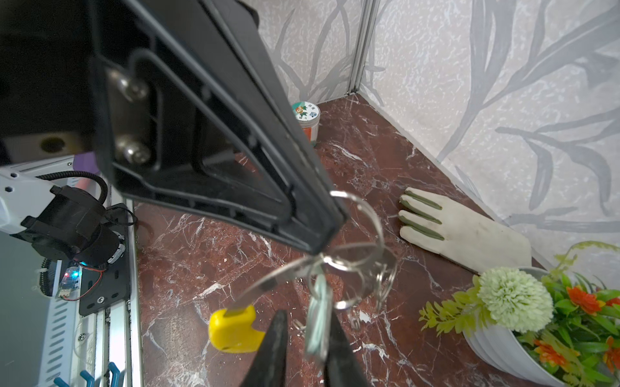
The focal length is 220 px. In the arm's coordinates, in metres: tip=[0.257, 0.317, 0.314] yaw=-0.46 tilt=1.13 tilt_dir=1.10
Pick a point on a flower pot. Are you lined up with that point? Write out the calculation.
Flower pot: at (494, 343)
Spot straight below the gripper: (299, 319)
Gap right in the picture ≈ 0.261 m
Gap up in the picture ≈ 0.011 m (as if seen from straight overhead; perspective puts the point's pixel below the landing spot)
Picture right, in the arm's axes = (cos(yaw), sin(yaw)) = (cos(-0.46), sin(-0.46)) = (0.896, -0.444)
Picture up, in the arm's axes = (-sin(yaw), cos(yaw)) = (0.444, 0.896)
Move = gap right × picture right + gap up × picture up = 0.261 × (0.896, -0.444) + 0.011 × (0.444, 0.896) = (0.239, -0.106) m
Goal = tip + move = (0.257, 0.317) + (0.239, -0.106) = (0.496, 0.211) m
Distance to move = √(0.239² + (-0.106)²) = 0.261 m
Lined up (within 0.02 m)? 0.261 ≥ 0.02, so no
